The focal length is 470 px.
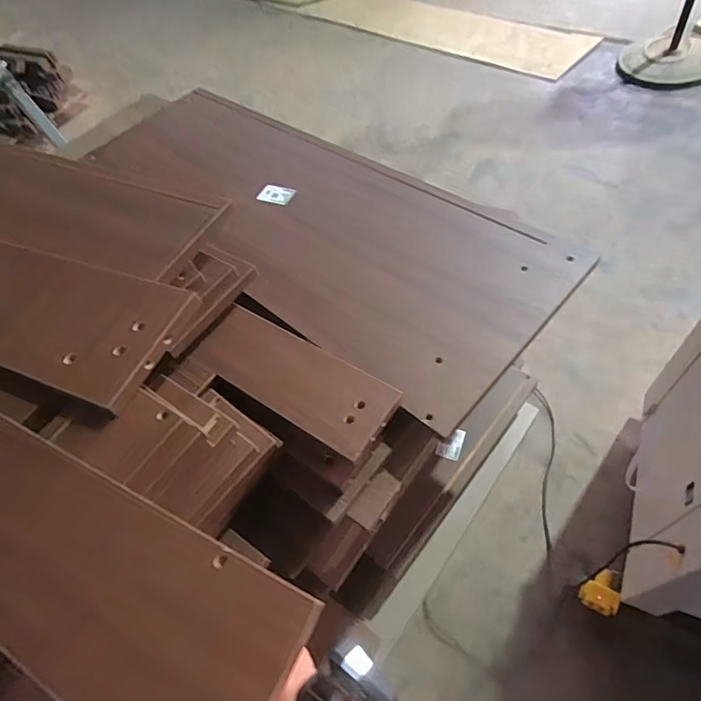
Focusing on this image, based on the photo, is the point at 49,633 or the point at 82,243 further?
the point at 82,243

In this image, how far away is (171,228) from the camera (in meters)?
0.612

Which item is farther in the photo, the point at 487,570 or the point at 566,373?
the point at 566,373

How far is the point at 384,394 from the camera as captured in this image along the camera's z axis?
1.831 ft

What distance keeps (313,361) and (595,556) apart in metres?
1.012

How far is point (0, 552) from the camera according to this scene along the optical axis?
1.236ft

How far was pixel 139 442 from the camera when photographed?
439 millimetres

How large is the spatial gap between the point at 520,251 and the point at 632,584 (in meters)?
0.804

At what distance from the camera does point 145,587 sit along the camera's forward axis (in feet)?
1.140

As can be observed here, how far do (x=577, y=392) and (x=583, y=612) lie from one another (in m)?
0.609

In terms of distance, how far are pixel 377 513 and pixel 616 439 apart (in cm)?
101.8

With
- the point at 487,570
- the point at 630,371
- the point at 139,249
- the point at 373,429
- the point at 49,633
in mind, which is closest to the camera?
the point at 49,633

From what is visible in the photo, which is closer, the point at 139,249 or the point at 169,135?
the point at 139,249

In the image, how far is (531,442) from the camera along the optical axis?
132.4 centimetres

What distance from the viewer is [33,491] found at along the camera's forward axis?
1.328ft

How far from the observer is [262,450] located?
1.753ft

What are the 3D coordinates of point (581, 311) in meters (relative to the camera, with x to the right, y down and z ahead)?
(0.779, -0.132, 1.596)

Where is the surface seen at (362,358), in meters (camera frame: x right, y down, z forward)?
(0.016, 0.010, 0.593)

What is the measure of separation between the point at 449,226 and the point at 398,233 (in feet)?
0.256

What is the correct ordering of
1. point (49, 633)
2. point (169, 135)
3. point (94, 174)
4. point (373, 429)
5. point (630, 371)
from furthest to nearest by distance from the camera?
point (630, 371)
point (169, 135)
point (94, 174)
point (373, 429)
point (49, 633)

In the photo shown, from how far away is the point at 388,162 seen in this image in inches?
91.52

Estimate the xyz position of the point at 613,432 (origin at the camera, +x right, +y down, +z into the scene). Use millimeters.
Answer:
(754, 234, 1358)

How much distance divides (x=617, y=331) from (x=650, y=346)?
4.06 inches
